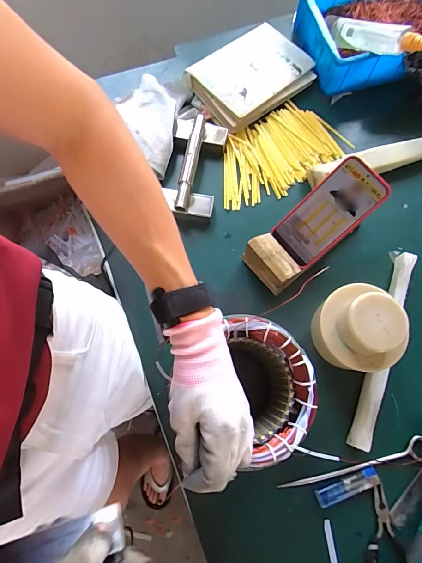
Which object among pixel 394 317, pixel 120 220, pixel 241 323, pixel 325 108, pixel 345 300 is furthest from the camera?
pixel 325 108

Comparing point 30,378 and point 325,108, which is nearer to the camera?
point 30,378

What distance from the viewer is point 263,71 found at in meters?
0.621

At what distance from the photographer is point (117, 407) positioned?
0.496 m

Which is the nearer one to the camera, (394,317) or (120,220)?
(120,220)

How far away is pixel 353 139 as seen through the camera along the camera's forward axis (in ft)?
2.084

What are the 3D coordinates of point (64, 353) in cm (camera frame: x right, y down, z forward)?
(-14.5, 7.2, 33.6)

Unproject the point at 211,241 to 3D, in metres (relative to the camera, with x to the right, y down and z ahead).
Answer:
(0.000, -0.068, 0.568)

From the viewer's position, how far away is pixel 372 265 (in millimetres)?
551

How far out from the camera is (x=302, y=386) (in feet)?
1.117

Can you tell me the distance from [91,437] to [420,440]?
17.50 inches

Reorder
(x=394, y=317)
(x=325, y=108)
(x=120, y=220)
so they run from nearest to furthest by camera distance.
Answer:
(x=120, y=220)
(x=394, y=317)
(x=325, y=108)

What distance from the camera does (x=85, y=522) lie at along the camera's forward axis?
0.264 metres

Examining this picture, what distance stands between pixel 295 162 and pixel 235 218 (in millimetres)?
152

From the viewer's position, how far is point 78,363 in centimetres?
35.7

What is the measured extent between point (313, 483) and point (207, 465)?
26.6cm

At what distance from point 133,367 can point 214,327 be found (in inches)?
8.97

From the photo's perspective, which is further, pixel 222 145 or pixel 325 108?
pixel 325 108

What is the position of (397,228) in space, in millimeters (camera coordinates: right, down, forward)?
(315, -89, 573)

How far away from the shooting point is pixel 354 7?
0.640 metres

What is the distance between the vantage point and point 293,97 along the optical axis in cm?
63.9

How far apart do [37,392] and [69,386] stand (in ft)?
0.128

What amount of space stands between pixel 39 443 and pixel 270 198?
18.80 inches
